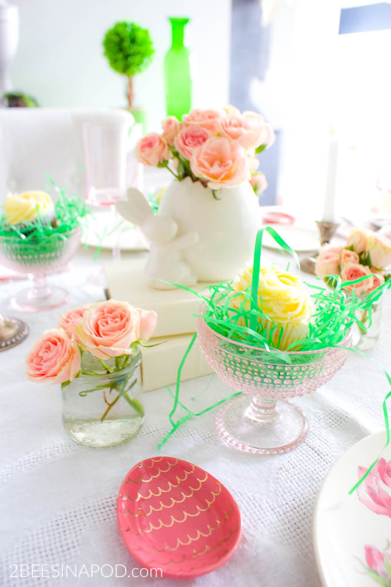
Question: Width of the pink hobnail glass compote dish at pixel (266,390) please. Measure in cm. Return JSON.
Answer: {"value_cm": 9}

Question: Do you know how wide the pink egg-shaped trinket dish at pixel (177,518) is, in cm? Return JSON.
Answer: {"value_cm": 8}

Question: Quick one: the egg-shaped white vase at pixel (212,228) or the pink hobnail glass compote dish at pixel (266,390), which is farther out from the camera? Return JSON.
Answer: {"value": "egg-shaped white vase"}

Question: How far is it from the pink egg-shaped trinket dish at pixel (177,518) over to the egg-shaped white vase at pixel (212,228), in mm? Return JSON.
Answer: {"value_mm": 309}

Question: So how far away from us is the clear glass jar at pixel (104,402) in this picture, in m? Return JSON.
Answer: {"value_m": 0.55}

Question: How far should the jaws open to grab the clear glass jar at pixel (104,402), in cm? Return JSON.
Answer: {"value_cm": 7}

